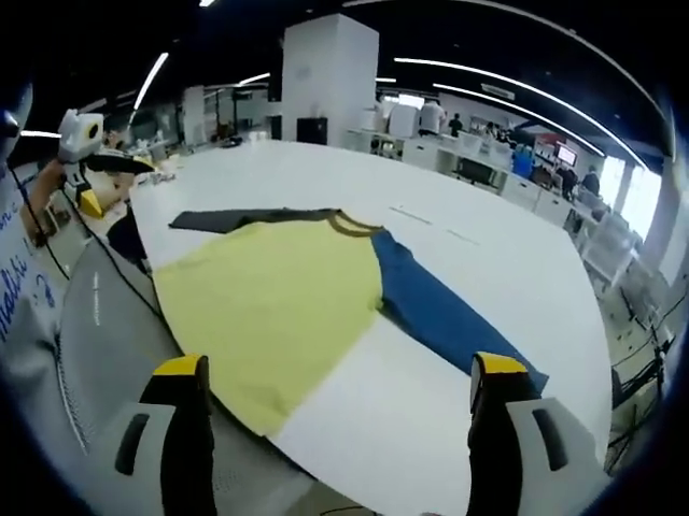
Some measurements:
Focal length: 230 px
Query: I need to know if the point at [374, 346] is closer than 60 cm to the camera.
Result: Yep
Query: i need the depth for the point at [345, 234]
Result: About 48.1 cm
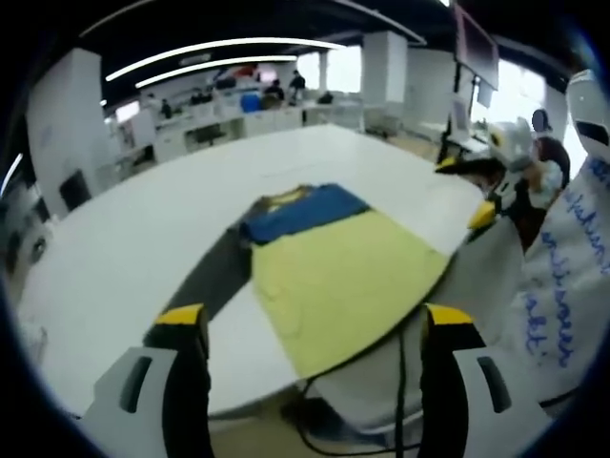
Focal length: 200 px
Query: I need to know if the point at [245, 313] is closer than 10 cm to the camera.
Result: Nope
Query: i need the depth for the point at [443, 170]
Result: About 31.7 cm
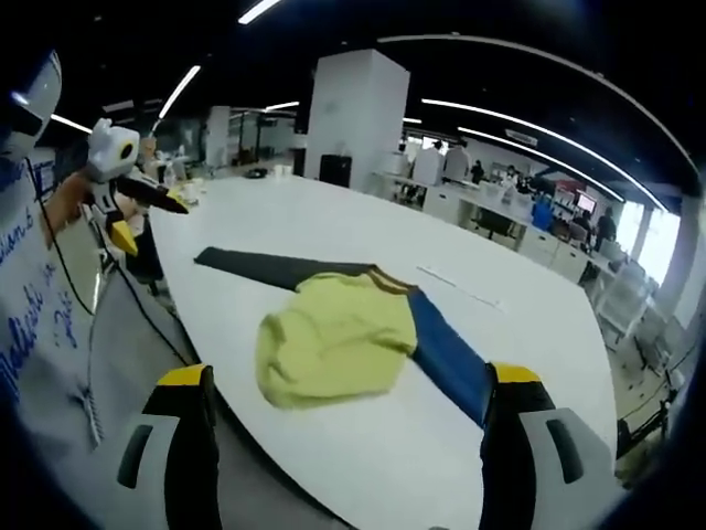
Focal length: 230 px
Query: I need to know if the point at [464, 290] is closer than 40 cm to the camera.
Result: Nope
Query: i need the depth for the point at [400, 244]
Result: About 78.2 cm
